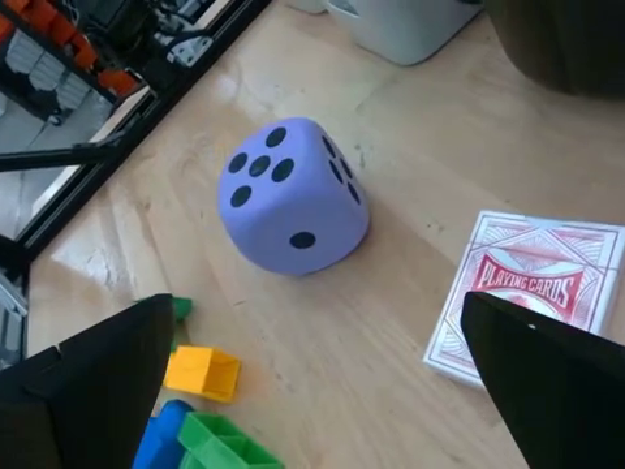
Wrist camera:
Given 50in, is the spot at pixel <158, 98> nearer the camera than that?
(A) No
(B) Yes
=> B
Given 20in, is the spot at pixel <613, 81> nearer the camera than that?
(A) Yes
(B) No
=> A
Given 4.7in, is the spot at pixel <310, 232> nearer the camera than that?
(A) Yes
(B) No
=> B
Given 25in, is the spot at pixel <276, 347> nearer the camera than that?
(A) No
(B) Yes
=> B
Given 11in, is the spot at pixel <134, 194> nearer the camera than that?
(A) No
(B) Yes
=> A
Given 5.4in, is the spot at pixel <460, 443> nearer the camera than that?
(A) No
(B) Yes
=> A
